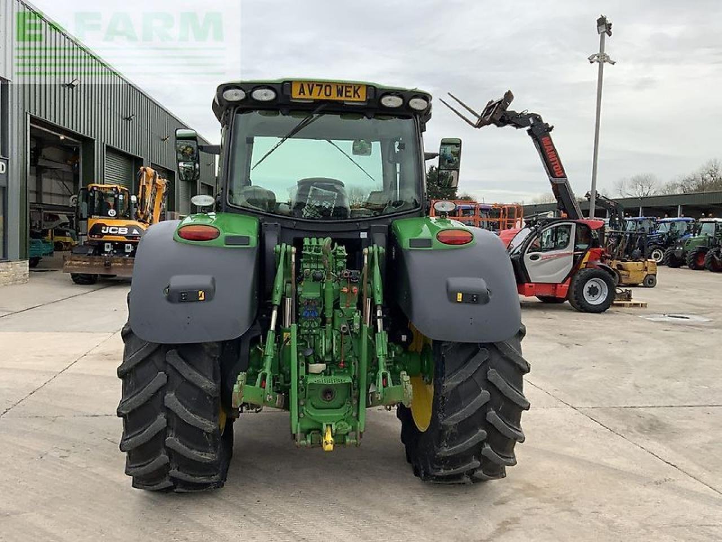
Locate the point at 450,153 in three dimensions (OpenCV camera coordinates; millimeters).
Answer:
(708, -925, 4949)

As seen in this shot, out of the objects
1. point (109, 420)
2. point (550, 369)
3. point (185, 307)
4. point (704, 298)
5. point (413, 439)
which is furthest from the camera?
point (704, 298)

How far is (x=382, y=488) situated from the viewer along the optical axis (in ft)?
12.7

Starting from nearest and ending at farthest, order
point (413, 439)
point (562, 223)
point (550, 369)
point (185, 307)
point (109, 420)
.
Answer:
point (185, 307)
point (413, 439)
point (109, 420)
point (550, 369)
point (562, 223)

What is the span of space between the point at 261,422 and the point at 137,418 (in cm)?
183

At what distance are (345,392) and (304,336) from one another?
384 millimetres

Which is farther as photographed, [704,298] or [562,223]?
[704,298]

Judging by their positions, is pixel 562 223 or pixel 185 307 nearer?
pixel 185 307

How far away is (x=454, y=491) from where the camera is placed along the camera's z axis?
380cm

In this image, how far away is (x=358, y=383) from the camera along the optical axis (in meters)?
3.49

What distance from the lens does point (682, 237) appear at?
94.6 ft

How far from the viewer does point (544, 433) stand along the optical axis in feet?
16.7

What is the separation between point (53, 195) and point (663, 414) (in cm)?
3352

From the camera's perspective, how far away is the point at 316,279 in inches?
141

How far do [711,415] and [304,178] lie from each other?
170 inches

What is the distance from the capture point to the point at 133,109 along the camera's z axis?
26.5 metres

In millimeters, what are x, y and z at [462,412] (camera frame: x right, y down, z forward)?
(566, 788, 3494)

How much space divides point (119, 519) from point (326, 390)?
129 cm

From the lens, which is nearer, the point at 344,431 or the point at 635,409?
the point at 344,431

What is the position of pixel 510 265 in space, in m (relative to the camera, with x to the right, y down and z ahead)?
(0.88, -0.03, 3.71)

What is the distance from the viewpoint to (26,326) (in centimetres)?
987

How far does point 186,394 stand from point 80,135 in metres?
20.6

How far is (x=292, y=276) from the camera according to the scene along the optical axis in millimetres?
3682
